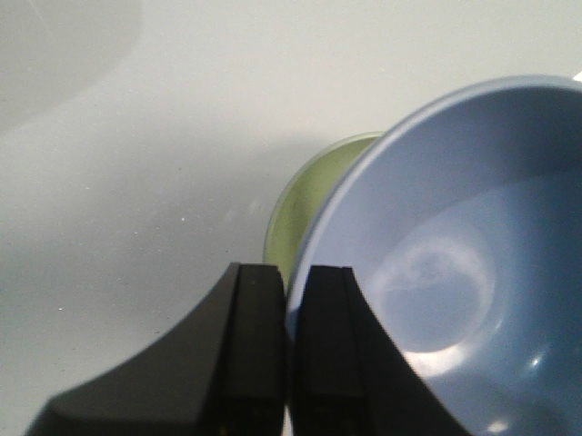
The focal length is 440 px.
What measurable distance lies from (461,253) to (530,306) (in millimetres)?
33

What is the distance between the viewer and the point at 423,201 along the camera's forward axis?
6.05 inches

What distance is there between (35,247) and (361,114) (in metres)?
0.210

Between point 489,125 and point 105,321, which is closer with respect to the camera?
point 489,125

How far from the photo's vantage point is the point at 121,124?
262mm

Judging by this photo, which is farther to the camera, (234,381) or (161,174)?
(161,174)

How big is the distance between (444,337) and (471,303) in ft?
0.053

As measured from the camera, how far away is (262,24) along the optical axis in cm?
28.4

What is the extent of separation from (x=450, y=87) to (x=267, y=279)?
0.250 m

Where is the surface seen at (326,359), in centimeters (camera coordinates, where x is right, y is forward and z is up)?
(0.6, 8.0, -2.9)

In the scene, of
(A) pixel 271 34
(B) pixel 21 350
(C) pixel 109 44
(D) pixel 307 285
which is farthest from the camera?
(A) pixel 271 34

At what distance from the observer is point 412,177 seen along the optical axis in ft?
0.473

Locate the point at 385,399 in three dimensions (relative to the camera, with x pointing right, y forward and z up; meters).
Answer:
(0.015, 0.071, -0.032)

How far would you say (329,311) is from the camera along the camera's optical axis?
97 mm

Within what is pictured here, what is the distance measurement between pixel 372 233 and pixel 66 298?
0.610 ft

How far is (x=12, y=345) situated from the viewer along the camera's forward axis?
9.52 inches

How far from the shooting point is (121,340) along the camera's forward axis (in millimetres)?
254

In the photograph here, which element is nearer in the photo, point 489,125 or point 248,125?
point 489,125

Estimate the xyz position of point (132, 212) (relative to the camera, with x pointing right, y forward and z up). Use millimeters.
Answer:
(-93, 260, -8)

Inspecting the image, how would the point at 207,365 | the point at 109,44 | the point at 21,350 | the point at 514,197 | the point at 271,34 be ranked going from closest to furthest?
the point at 207,365 < the point at 514,197 < the point at 21,350 < the point at 109,44 < the point at 271,34

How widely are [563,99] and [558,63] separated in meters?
0.243

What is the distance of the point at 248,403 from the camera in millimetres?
72

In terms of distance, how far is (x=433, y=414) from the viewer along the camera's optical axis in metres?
0.068
